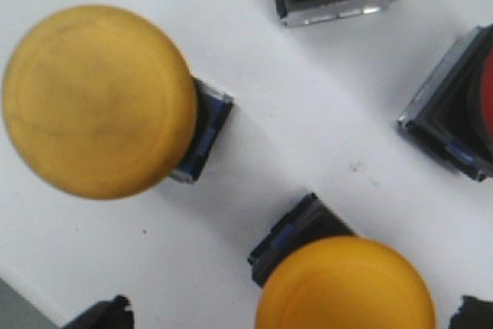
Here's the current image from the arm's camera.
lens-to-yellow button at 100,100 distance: 116 mm.
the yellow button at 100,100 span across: 37 mm.
